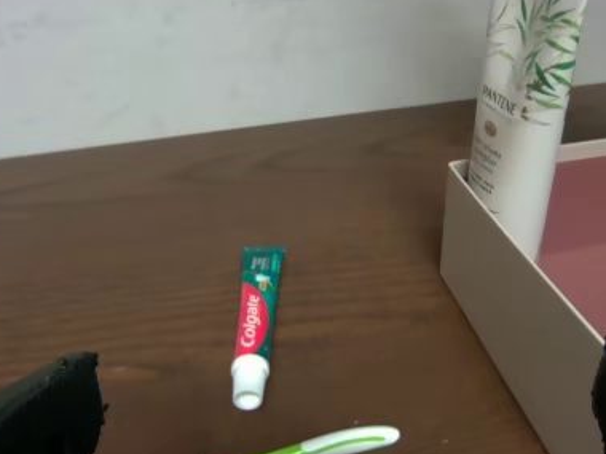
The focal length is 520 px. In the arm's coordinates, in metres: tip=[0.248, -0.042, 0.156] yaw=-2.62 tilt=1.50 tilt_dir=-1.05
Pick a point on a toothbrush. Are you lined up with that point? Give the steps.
Toothbrush: pixel (362, 438)
Spot straight below the gripper: below the picture
Gap right in the picture: about 0.010 m
Gap up in the picture: about 0.098 m
Picture right, in the arm's axes = (cos(yaw), sin(yaw)) = (cos(-2.62), sin(-2.62)) = (-0.867, -0.498)
Picture up, in the arm's axes = (-sin(yaw), cos(yaw)) = (0.498, -0.867)
Move = gap right * picture right + gap up * picture up = 0.010 * (-0.867, -0.498) + 0.098 * (0.498, -0.867) = (0.040, -0.090) m
New position = tip + move = (0.248, -0.042) + (0.040, -0.090) = (0.288, -0.132) m
Distance to move = sqrt(0.040^2 + (-0.090)^2) = 0.098 m
Lined up (within 0.02 m)? 0.098 >= 0.02, so no
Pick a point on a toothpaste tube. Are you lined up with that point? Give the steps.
Toothpaste tube: pixel (260, 257)
Spot straight below the gripper: below the picture
Gap right in the picture: about -0.061 m
Gap up in the picture: about 0.245 m
Picture right, in the arm's axes = (cos(yaw), sin(yaw)) = (cos(-2.62), sin(-2.62)) = (-0.867, -0.498)
Picture up, in the arm's axes = (-sin(yaw), cos(yaw)) = (0.498, -0.867)
Move = gap right * picture right + gap up * picture up = -0.061 * (-0.867, -0.498) + 0.245 * (0.498, -0.867) = (0.175, -0.182) m
New position = tip + move = (0.248, -0.042) + (0.175, -0.182) = (0.423, -0.224) m
Distance to move = sqrt(0.175^2 + (-0.182)^2) = 0.252 m
Lined up (within 0.02 m)? 0.252 >= 0.02, so no
